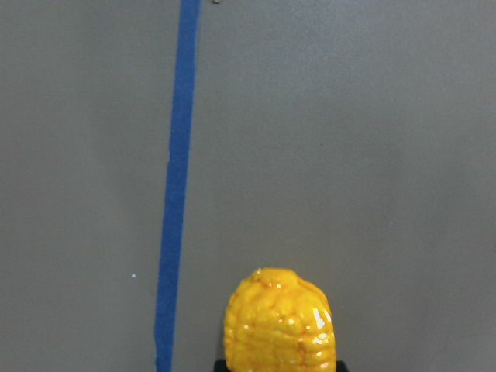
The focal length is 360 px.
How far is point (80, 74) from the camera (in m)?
0.179
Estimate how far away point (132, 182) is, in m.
0.181
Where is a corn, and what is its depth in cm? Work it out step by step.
Pixel: (277, 323)
Opposite edges: (225, 320), (331, 320)
Span in the image = 331 - 225 = 106 px
Physical span ~ 4.3 cm
Depth = focal length * physical span / span in the image = 360 * 4.3 / 106 = 14.6 cm
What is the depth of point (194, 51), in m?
0.177
